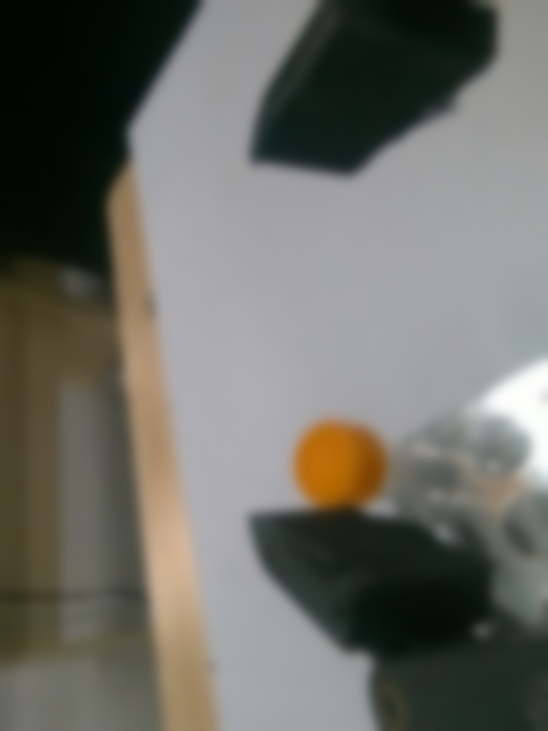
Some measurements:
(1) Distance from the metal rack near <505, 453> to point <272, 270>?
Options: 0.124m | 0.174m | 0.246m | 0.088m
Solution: 0.246m
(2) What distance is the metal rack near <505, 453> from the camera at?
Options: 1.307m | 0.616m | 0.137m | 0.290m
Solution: 0.137m
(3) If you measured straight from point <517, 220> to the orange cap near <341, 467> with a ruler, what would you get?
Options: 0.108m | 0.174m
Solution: 0.174m
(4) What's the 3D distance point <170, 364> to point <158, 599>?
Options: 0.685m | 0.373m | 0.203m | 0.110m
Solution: 0.203m
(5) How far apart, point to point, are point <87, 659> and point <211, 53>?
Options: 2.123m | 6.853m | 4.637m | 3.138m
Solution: 2.123m
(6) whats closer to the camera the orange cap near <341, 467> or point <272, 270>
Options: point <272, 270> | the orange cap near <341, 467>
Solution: the orange cap near <341, 467>
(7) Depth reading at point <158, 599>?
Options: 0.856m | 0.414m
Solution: 0.414m
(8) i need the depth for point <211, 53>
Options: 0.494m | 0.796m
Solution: 0.494m
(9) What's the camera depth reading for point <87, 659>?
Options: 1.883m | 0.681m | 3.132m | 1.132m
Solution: 1.883m
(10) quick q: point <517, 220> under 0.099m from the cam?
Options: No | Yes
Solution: No
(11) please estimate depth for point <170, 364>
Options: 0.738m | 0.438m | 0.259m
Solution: 0.438m
